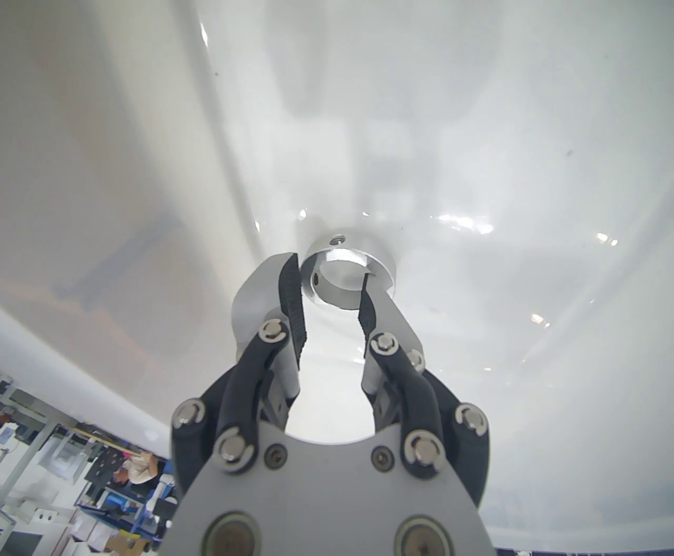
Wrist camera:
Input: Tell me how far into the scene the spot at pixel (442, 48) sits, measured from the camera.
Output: about 7.3 centimeters
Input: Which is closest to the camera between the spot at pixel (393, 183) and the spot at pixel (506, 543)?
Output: the spot at pixel (393, 183)
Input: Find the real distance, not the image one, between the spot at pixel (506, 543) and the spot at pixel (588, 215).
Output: about 21.3 centimeters
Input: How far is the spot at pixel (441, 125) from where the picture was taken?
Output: about 8.8 centimeters
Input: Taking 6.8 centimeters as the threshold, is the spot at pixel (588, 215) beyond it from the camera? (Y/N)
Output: Y
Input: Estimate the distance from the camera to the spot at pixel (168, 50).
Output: about 8.8 centimeters
